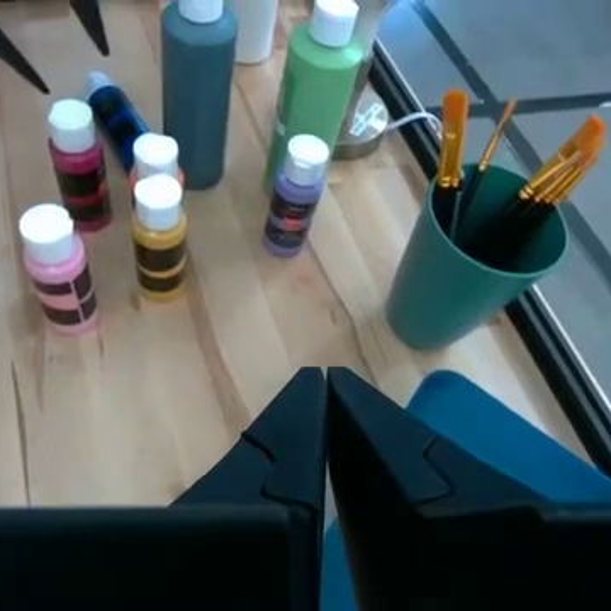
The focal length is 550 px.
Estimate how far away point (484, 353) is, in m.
0.413
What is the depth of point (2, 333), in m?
0.362
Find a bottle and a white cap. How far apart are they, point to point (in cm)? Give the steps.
Bottle: pixel (190, 116), depth ~ 38.7 cm
White cap: pixel (46, 228), depth ~ 29.1 cm
Offset in the image plane ~ 10.9 cm
Depth offset = 38.7 - 29.1 = 9.6 cm
Straight-line distance = sqrt(offset in the image plane**2 + depth offset**2) = sqrt(10.9**2 + 9.6**2) = 14.5 cm
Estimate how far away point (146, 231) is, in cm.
33.2
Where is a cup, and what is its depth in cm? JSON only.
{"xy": [450, 291], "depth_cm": 32.9}
